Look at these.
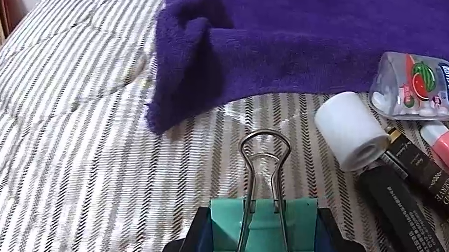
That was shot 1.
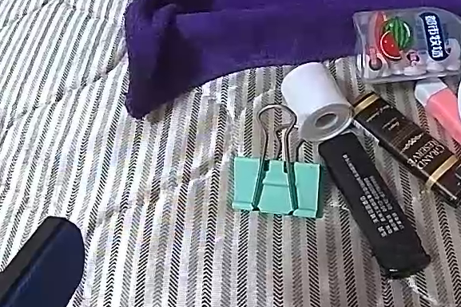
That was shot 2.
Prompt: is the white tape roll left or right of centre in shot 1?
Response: right

